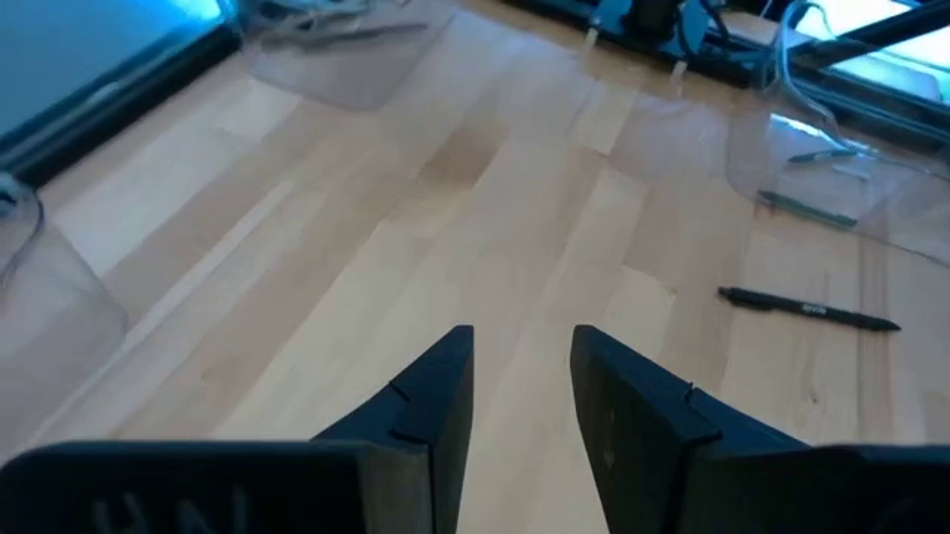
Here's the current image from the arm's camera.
Query: would 50 cm of forward travel leave the gripper short of the pen located at 750,298
Result: No
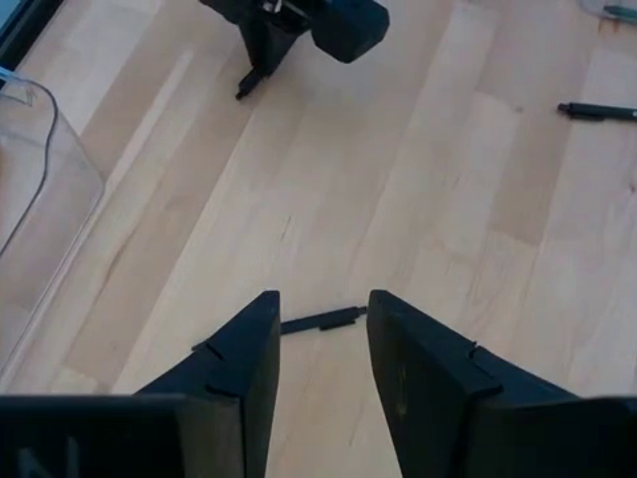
Query: would 60 cm of forward travel leave the gripper short of the black pen located at 579,110
Result: No
